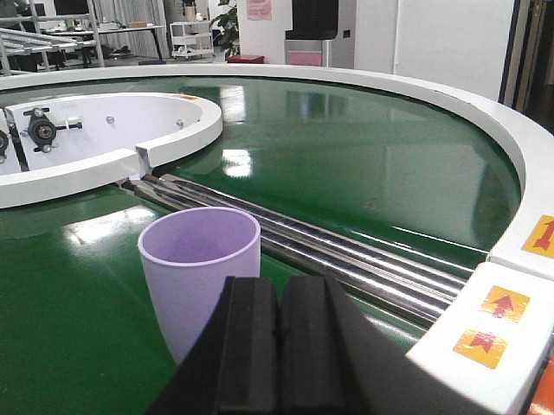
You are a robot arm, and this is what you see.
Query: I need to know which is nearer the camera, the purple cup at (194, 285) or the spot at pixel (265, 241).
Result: purple cup at (194, 285)
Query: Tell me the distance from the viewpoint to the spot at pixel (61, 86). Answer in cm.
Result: 143.9
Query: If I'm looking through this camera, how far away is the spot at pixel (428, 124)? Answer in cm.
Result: 83.4
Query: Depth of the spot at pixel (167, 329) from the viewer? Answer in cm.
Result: 26.9
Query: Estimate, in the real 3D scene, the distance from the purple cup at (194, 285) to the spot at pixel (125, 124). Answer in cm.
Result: 91.8
